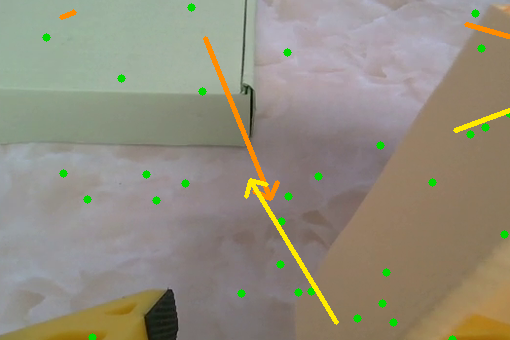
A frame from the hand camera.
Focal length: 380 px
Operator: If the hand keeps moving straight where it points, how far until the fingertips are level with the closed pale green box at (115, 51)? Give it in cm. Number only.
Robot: 12.6
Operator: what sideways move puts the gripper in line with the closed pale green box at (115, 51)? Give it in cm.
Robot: left by 8.1
